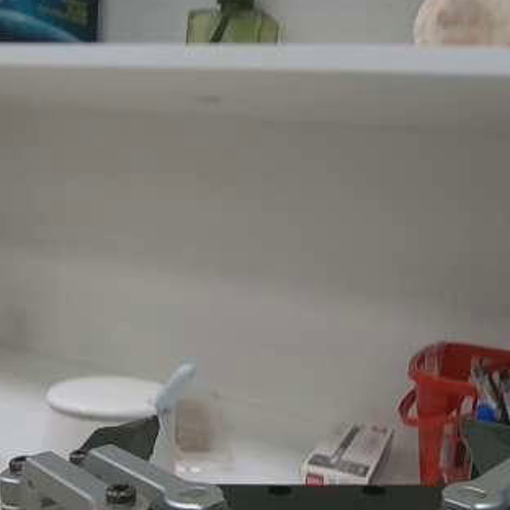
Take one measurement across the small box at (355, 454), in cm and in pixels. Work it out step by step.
Physical span ~ 7.0 cm
Endpoints: (309, 454), (384, 454)
Span in the image = 384 - 309 = 75 px
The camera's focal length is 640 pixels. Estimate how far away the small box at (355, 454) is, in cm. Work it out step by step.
Depth = focal length * physical span / span in the image = 640 * 7.0 / 75 = 59.7 cm
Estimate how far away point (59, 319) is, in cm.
84.7
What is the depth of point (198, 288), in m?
0.763
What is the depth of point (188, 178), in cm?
75.9
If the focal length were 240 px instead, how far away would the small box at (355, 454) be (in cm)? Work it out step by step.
Depth = focal length * physical span / span in the image = 240 * 7.0 / 75 = 22.4 cm
